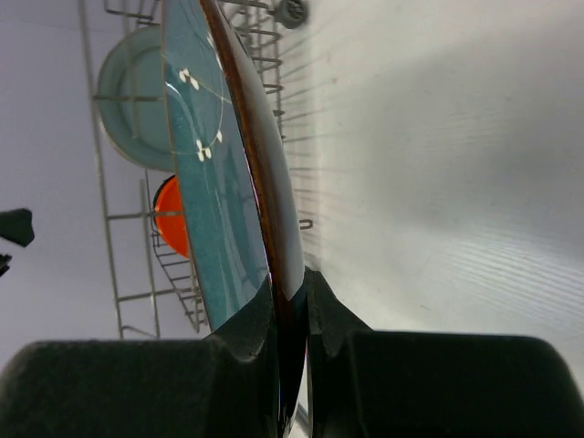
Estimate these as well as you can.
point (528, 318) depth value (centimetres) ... 23.3
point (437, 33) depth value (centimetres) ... 26.6
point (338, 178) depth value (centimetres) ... 41.1
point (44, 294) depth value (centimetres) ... 81.7
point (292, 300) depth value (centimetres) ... 10.6
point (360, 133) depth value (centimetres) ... 36.2
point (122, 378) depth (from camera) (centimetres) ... 3.2
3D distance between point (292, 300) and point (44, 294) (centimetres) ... 92.9
